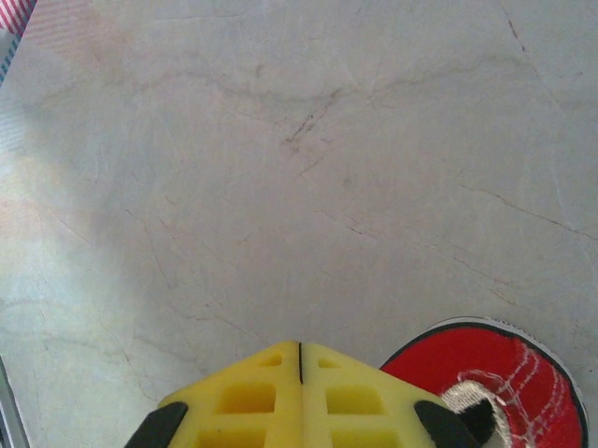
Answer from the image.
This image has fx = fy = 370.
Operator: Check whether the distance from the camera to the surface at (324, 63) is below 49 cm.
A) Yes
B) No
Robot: A) Yes
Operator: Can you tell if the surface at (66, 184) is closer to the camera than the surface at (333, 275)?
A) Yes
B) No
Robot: B) No
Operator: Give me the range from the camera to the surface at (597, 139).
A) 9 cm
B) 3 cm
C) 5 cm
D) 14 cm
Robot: D) 14 cm
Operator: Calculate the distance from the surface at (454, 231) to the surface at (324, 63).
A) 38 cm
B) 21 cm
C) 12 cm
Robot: C) 12 cm
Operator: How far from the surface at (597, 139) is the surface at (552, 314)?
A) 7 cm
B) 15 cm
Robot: A) 7 cm
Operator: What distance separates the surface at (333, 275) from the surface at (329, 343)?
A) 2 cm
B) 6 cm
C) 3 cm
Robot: C) 3 cm
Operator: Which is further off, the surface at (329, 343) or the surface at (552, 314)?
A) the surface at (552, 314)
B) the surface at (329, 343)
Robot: B) the surface at (329, 343)
